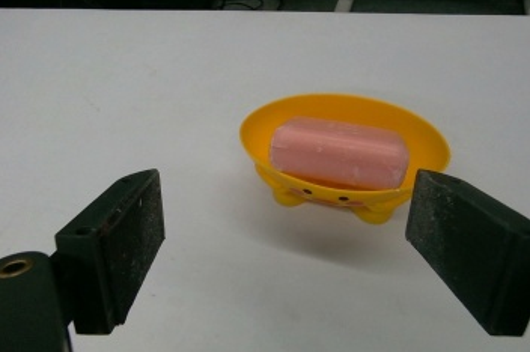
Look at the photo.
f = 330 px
Tell me how wide the pink soap bar is.
A) 1.9 cm
B) 3.8 cm
B
Ranking the shallow yellow dish and the pink soap bar by distance from the camera, which comes out farther?
A) the shallow yellow dish
B) the pink soap bar
A
Give the true size of the pink soap bar along its longest axis.
A) 4.4 cm
B) 7.5 cm
B
